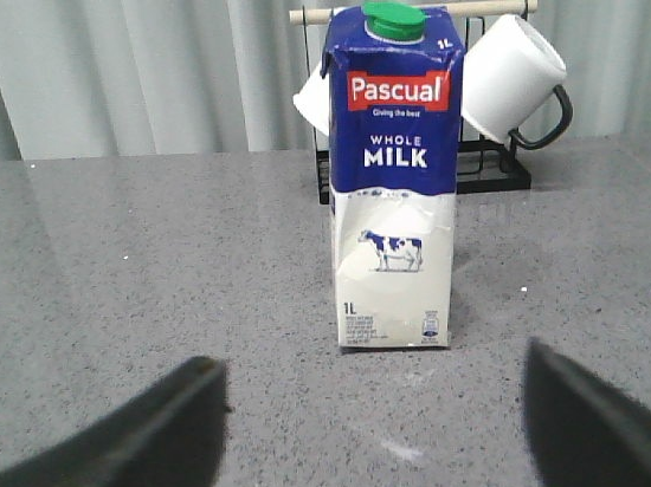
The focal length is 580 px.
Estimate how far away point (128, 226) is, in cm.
57.6
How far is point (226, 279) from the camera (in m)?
0.482
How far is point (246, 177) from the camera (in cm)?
68.0
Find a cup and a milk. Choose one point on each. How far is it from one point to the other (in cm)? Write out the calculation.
Cup: pixel (514, 70), depth: about 53.3 cm
Milk: pixel (395, 89), depth: about 31.2 cm
Difference in the image plane: about 14.1 cm
Depth difference = 53.3 - 31.2 = 22.1 cm
Straight-line distance = sqrt(difference in the image plane^2 + depth difference^2) = sqrt(14.1^2 + 22.1^2) = 26.2 cm
